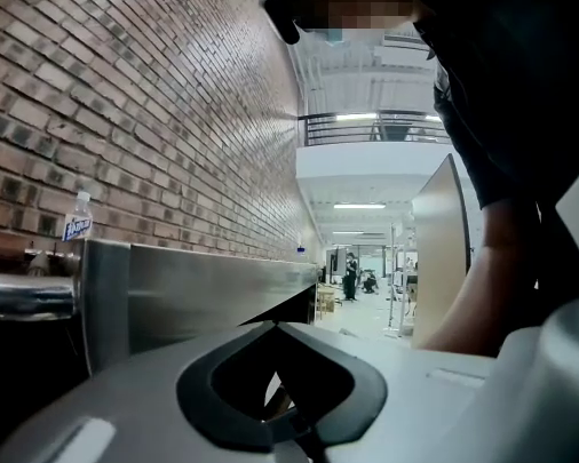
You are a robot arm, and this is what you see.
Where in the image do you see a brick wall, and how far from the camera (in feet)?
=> x=137, y=120, 1.3 ft
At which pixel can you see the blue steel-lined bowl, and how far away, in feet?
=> no blue steel-lined bowl in this image
